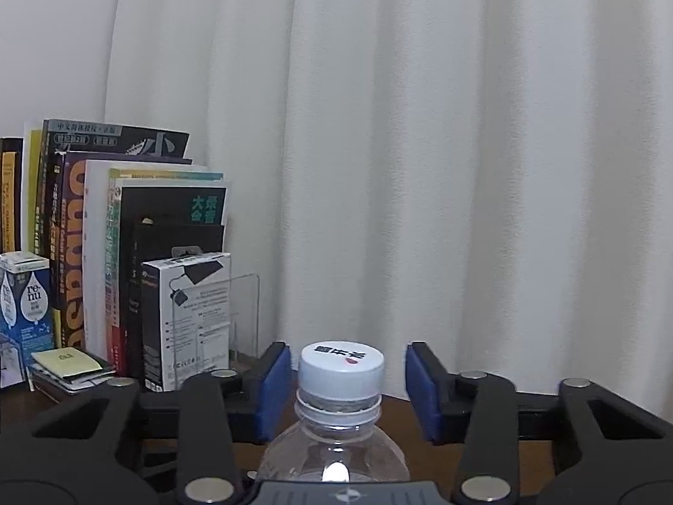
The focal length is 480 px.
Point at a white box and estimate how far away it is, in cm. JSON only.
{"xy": [184, 295], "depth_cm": 44.0}
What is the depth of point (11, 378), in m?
0.406
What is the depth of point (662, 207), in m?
0.403
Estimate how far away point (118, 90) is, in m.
0.744
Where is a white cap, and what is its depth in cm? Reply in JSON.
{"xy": [335, 372], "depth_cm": 13.9}
